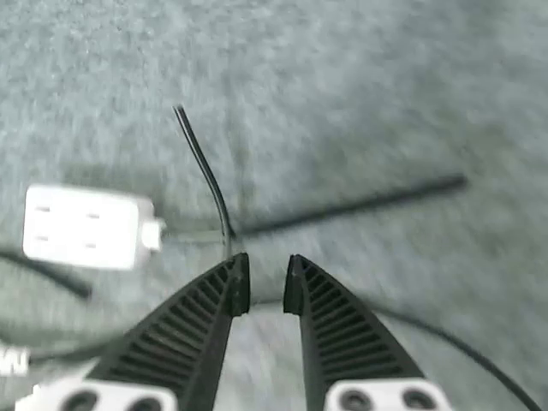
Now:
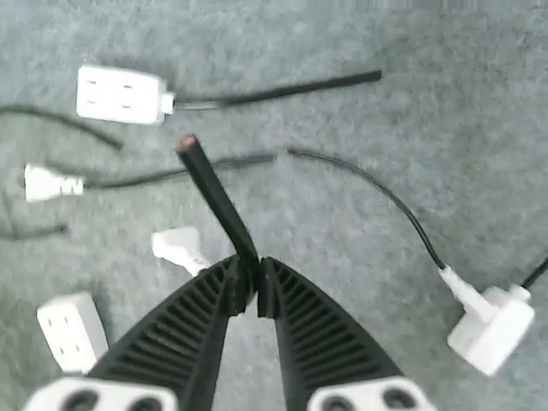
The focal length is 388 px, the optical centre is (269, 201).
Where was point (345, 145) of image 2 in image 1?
[418, 289]
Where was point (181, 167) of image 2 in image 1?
hidden
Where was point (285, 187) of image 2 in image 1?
hidden
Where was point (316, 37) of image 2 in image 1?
[363, 131]
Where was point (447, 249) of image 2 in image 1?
out of view
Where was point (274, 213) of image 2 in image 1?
hidden
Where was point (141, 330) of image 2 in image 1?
on the gripper
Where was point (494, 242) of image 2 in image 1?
out of view
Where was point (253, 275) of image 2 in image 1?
moved
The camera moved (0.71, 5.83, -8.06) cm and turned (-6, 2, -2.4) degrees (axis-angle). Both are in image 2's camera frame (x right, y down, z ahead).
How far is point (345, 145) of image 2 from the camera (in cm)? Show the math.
Match in image 1: (418, 289)
Lens distortion: small
Without the rotation = (418, 289) rotated by (6, -2, 2.4) degrees = (397, 252)
Parallax in y = 252 - 145 = 107 px
Pixels from centre = 252 - 201 = 51 px
Depth = (focal length * move down - pixels from centre * move ahead) / parallax = (388 * 5.83 - 51 * (-8.06)) / 107 = (2262.04 - (-411.06)) / 107 = 2673.1 / 107 = 25.0 cm
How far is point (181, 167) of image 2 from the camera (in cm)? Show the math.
Match in image 1: hidden, so can't triangulate
Depth ~ 27.0 cm
